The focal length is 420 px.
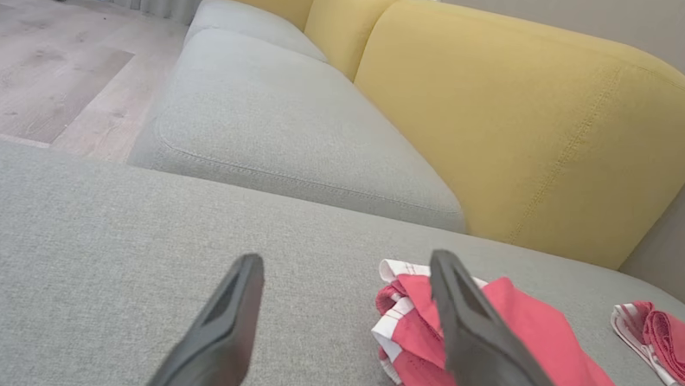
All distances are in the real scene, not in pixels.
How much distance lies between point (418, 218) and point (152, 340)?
52.7 centimetres

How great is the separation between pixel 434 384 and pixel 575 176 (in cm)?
57.5

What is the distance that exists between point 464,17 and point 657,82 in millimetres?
541

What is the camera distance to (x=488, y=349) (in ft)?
0.240

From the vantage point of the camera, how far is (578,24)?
110.8cm

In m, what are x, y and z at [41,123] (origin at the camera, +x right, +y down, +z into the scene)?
(-0.859, -0.199, 1.207)

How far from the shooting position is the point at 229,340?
77 millimetres

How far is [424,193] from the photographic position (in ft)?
2.388

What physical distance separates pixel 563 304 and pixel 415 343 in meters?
0.281

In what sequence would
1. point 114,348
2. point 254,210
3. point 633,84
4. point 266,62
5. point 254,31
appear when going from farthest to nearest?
point 254,31, point 266,62, point 633,84, point 254,210, point 114,348

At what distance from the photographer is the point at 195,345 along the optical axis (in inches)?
2.91

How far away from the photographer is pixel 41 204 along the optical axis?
0.313 m

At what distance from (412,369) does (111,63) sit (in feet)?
6.936

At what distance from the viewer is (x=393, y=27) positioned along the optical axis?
1.422 m

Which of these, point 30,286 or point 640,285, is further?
point 640,285

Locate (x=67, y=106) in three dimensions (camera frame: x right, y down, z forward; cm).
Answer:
(-88.7, -28.0, 137.2)

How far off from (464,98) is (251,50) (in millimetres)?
633

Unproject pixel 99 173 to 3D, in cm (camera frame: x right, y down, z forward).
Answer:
(-22.7, -1.8, 39.5)

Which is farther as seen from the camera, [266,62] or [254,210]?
[266,62]

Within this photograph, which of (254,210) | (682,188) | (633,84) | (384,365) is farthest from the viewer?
(682,188)

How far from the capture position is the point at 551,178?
68.9cm

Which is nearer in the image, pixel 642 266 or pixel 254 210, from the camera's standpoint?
pixel 254 210

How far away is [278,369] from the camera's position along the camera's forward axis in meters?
0.241
